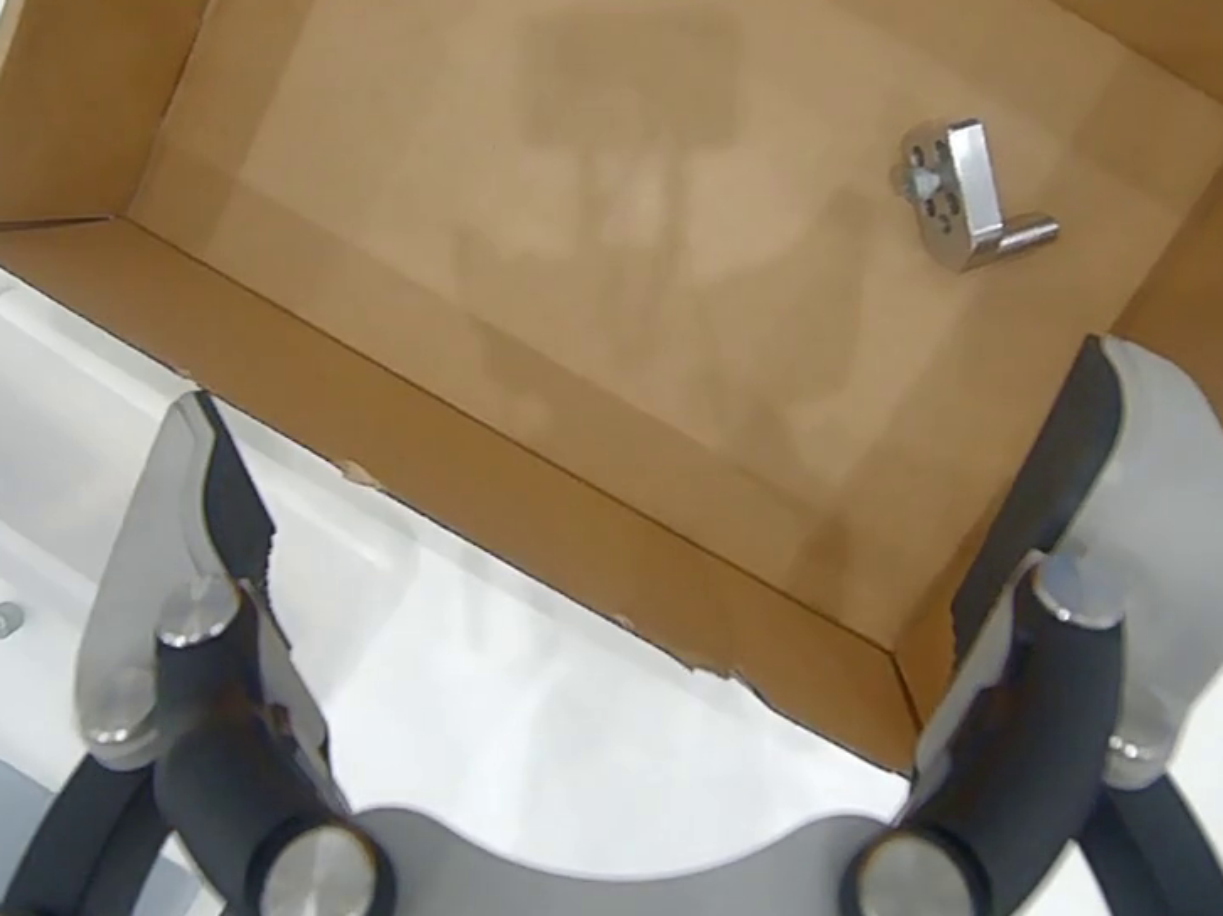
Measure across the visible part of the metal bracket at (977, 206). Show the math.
Real size ≈ 4.1 cm
Edges: (940, 128), (1002, 257)
Apparent size = √((1002 − 940)² + (257 − 128)²) = 143 px
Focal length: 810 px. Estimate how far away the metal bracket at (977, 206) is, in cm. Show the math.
Depth = focal length × real size ÷ apparent size = 810 × 4.1 ÷ 143 = 23.2 cm
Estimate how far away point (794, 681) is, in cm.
22.9
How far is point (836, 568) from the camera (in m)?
0.270
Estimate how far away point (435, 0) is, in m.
0.248
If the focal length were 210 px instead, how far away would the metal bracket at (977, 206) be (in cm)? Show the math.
Depth = focal length × real size ÷ apparent size = 210 × 4.1 ÷ 143 = 6.0 cm
